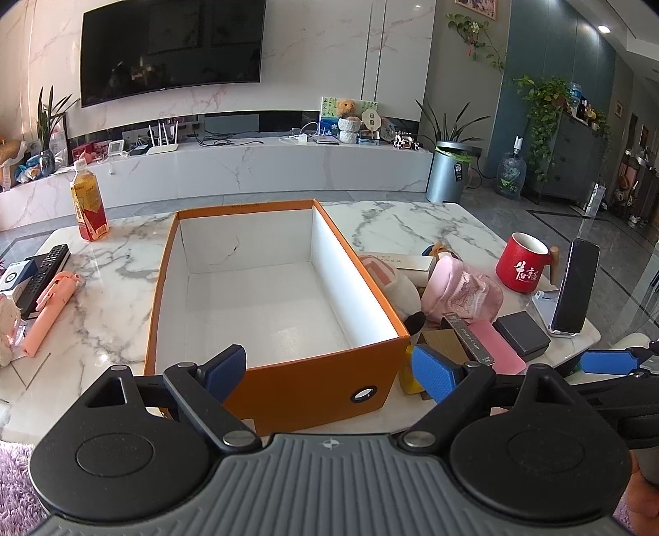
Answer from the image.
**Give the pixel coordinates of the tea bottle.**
(89, 206)

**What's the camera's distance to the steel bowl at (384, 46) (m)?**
Not in view

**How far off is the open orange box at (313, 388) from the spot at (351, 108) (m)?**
About 2.01 meters

